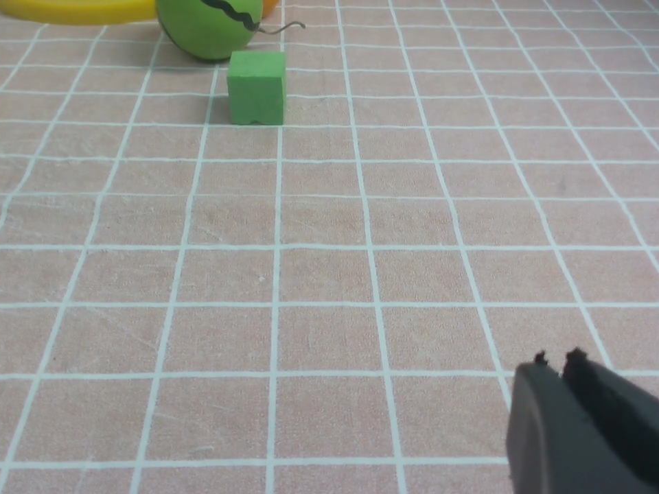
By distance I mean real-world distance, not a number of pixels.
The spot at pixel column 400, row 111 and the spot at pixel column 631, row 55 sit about 8.6 inches from each other.
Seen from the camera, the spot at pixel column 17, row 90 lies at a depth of 17.4 inches.
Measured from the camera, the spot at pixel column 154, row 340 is 11.1 inches away.
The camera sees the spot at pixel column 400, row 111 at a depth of 17.4 inches.
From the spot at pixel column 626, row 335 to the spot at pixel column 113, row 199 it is 10.9 inches.
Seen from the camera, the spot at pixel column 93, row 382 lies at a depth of 10.4 inches.
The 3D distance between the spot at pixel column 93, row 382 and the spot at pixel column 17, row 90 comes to 10.8 inches.
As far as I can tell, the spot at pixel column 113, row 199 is 14.0 inches from the camera.
